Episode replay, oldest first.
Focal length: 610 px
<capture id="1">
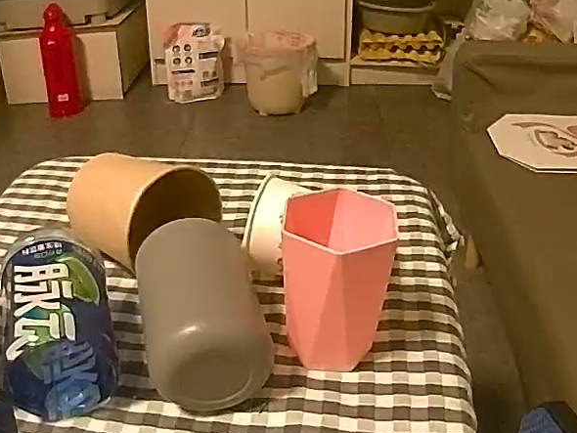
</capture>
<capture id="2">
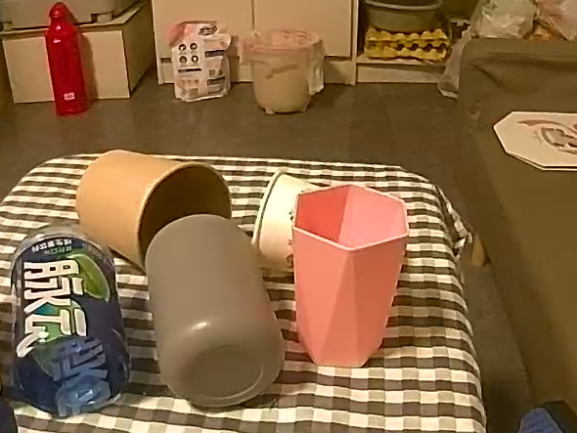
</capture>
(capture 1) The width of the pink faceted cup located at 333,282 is 0.057 m.
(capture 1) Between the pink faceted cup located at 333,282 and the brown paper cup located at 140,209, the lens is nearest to the pink faceted cup.
